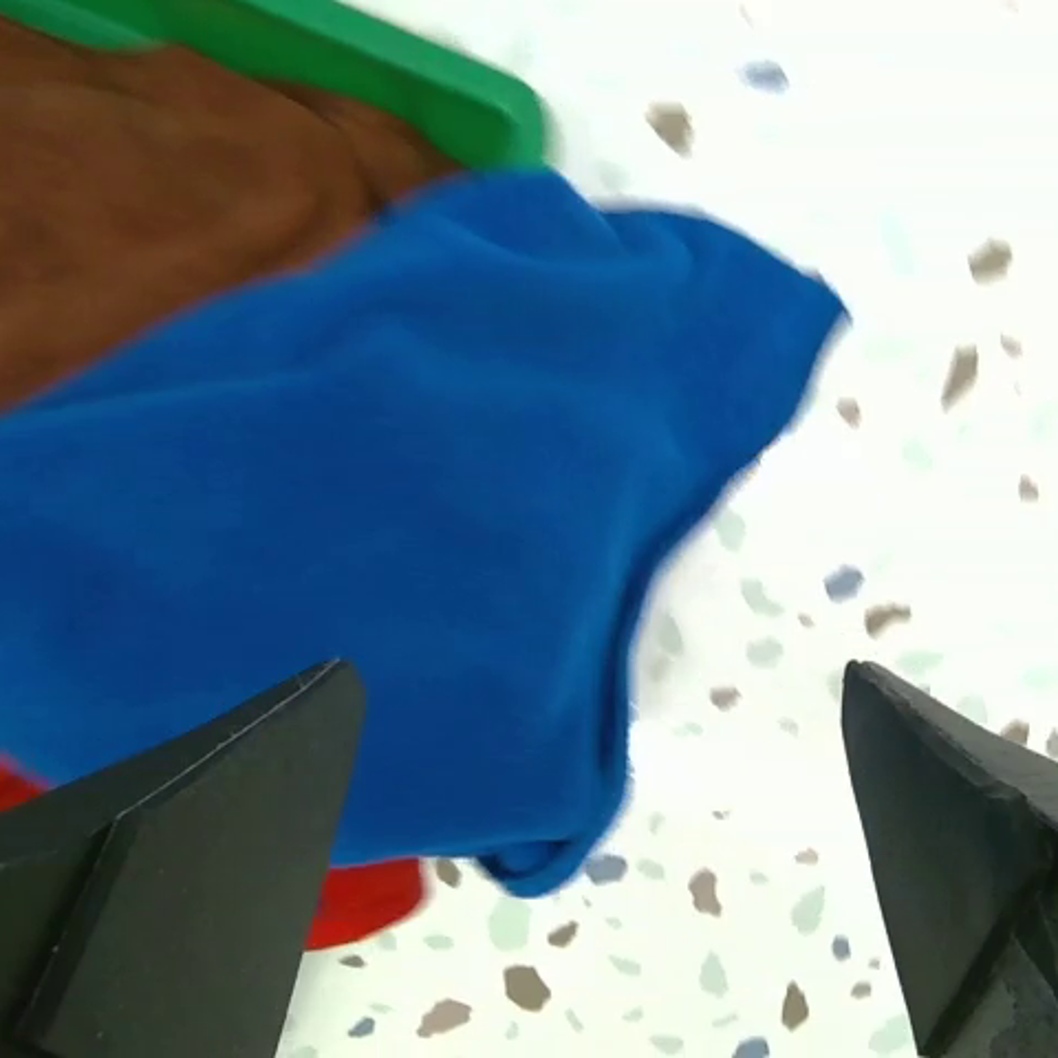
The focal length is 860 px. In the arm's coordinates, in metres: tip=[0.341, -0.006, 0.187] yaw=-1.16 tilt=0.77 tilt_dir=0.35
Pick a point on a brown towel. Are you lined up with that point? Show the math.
Brown towel: pixel (109, 188)
Spot straight below the gripper: (591, 597)
Gap right in the picture ≈ -0.145 m
Gap up in the picture ≈ 0.121 m
Picture right, in the arm's axes = (cos(yaw), sin(yaw)) = (cos(-1.16), sin(-1.16)) = (0.399, -0.917)
Picture up, in the arm's axes = (-sin(yaw), cos(yaw)) = (0.917, 0.399)
Move = gap right × picture right + gap up × picture up = -0.145 × (0.399, -0.917) + 0.121 × (0.917, 0.399) = (0.053, 0.181) m
New position = tip + move = (0.341, -0.006) + (0.053, 0.181) = (0.394, 0.175) m
Length of the move = √(0.053² + 0.181²) = 0.189 m
Lined up (within 0.02 m)? 0.189 ≥ 0.02, so no
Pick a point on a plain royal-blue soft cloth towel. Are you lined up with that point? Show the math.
Plain royal-blue soft cloth towel: pixel (422, 457)
Spot straight below the gripper: (591, 597)
Gap right in the picture ≈ -0.044 m
Gap up in the picture ≈ 0.039 m
Picture right, in the arm's axes = (cos(yaw), sin(yaw)) = (cos(-1.16), sin(-1.16)) = (0.399, -0.917)
Picture up, in the arm's axes = (-sin(yaw), cos(yaw)) = (0.917, 0.399)
Move = gap right × picture right + gap up × picture up = -0.044 × (0.399, -0.917) + 0.039 × (0.917, 0.399) = (0.018, 0.056) m
New position = tip + move = (0.341, -0.006) + (0.018, 0.056) = (0.359, 0.050) m
Length of the move = √(0.018² + 0.056²) = 0.059 m
Lined up (within 0.02 m)? 0.059 ≥ 0.02, so no
